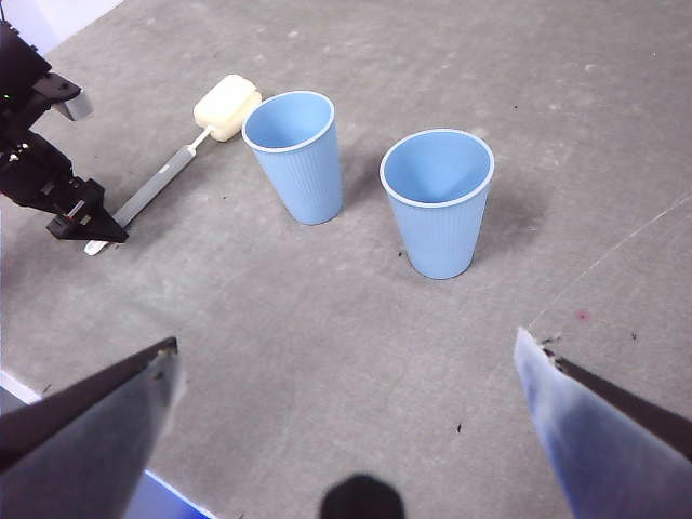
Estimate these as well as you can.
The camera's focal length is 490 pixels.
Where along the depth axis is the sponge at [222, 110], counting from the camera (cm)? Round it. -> 57 cm.
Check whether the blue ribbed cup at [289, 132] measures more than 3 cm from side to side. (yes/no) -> Yes.
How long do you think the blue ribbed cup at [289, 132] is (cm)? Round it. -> 12 cm.
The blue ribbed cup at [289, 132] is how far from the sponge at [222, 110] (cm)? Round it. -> 15 cm.
